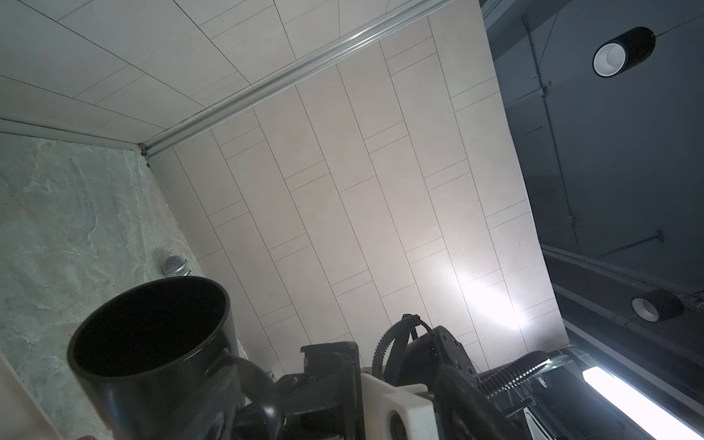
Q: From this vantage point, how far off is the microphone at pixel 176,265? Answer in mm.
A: 534
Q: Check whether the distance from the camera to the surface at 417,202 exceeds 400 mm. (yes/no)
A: Yes
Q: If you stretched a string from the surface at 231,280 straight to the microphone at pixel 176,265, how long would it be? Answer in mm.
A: 220
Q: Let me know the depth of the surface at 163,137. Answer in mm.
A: 650
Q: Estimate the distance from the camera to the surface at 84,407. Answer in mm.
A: 319
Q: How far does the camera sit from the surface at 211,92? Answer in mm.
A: 583
